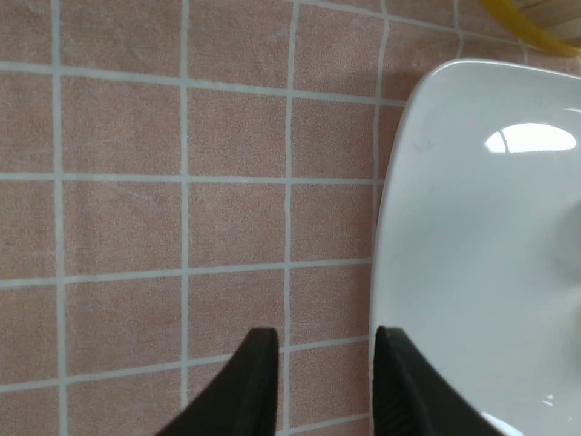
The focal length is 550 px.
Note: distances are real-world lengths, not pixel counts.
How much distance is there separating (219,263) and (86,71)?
93mm

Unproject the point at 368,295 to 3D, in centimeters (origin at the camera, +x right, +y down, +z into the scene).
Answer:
(3.9, 3.9, 27.3)

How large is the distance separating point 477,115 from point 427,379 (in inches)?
8.78

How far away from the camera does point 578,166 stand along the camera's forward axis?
12.66 inches

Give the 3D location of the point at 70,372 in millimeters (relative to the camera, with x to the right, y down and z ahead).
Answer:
(-86, 61, 217)

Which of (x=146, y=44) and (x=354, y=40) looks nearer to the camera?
(x=146, y=44)

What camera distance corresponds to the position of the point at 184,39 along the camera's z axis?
228mm

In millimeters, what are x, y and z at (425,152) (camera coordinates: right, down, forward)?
(68, -33, 272)

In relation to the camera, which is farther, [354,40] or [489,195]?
[489,195]

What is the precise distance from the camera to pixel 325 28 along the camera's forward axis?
0.254 meters

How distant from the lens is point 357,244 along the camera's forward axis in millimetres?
269

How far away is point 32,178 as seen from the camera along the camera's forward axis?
8.18 inches

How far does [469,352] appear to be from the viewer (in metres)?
0.295

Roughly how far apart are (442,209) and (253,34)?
0.421 feet

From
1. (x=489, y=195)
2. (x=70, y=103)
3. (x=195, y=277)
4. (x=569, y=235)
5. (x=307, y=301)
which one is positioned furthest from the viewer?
(x=569, y=235)

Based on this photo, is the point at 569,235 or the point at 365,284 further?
the point at 569,235

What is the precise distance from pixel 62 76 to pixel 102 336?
10.2 centimetres

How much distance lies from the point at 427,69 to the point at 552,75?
7.1 centimetres

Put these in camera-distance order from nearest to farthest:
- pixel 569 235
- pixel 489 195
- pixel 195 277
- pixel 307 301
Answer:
pixel 195 277
pixel 307 301
pixel 489 195
pixel 569 235

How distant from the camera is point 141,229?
22.5 centimetres

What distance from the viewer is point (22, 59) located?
20.4cm

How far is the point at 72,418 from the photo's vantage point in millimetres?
218

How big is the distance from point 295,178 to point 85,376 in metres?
0.121
